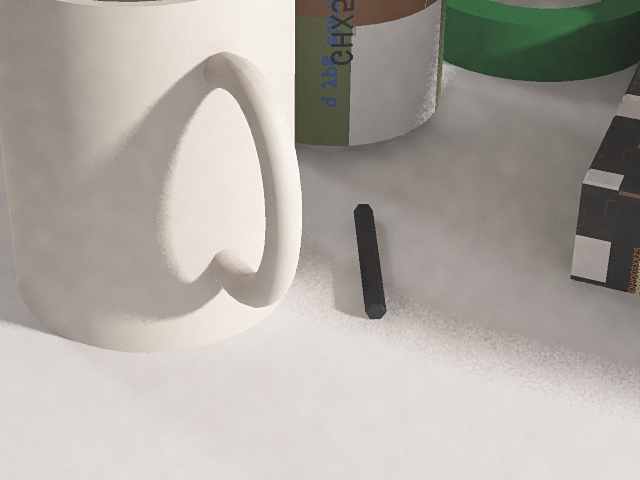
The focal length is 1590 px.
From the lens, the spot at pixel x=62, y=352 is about 47.2cm away.
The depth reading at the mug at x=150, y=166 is 43.6cm.
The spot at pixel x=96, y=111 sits 42.7cm from the camera.
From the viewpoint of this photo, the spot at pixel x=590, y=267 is 50.0cm away.
